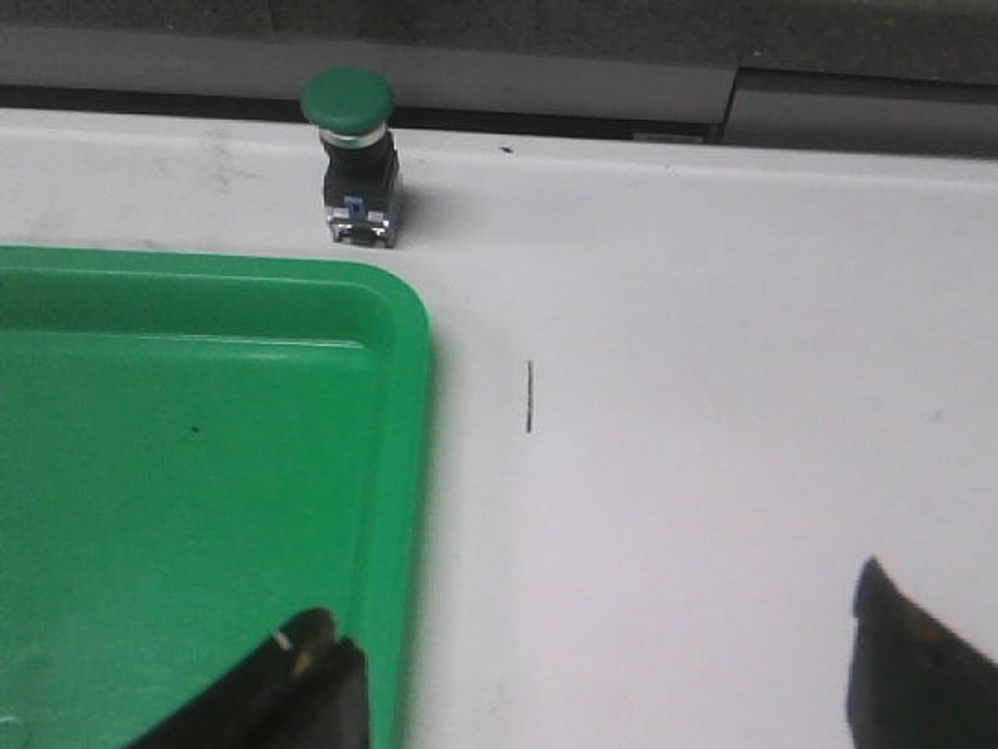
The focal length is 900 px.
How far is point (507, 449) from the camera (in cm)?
38.4
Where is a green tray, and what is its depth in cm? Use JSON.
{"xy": [210, 414], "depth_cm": 37.7}
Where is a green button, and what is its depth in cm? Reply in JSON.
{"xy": [345, 100], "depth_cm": 38.0}
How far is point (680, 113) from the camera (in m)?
0.491
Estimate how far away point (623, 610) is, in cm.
35.2
